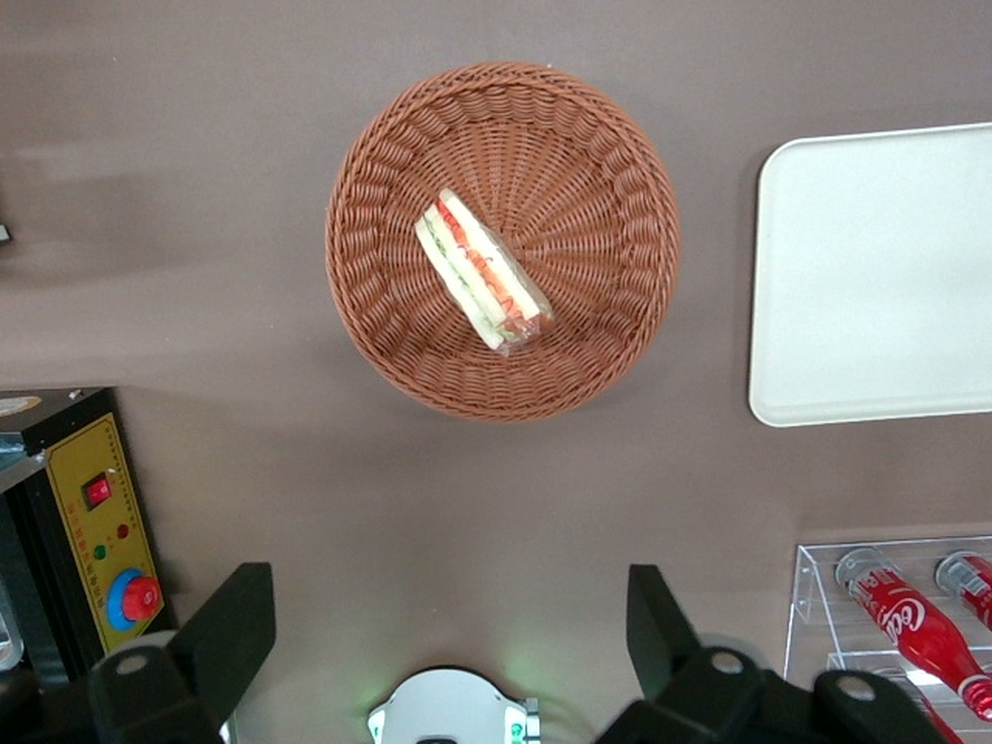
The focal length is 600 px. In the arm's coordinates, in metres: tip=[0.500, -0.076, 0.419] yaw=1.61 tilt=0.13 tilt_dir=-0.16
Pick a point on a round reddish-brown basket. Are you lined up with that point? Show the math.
Round reddish-brown basket: pixel (543, 155)
Spot straight below the gripper: (491, 336)
Gap right in the picture: about 0.042 m
Gap up in the picture: about 0.133 m
Picture right, in the arm's axes = (cos(yaw), sin(yaw)) = (cos(1.61), sin(1.61)) = (-0.039, 0.999)
Picture up, in the arm's axes = (-sin(yaw), cos(yaw)) = (-0.999, -0.039)
Move = gap right * picture right + gap up * picture up = 0.042 * (-0.039, 0.999) + 0.133 * (-0.999, -0.039) = (-0.135, 0.037) m
New position = tip + move = (0.500, -0.076) + (-0.135, 0.037) = (0.365, -0.039) m
Length of the move = sqrt((-0.135)^2 + 0.037^2) = 0.140 m
Lined up (within 0.02 m)? 0.140 >= 0.02, so no
